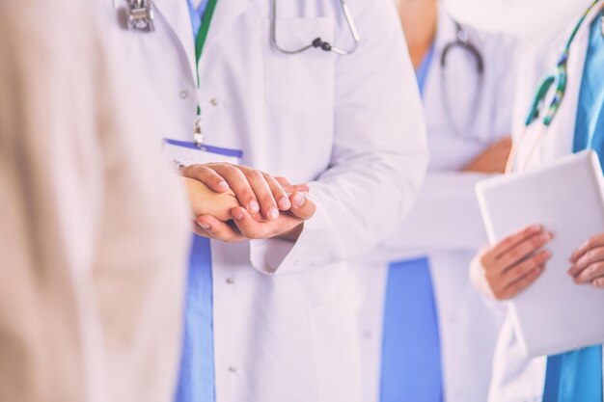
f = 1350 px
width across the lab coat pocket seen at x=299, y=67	0.13 m
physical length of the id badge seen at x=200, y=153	0.10 m
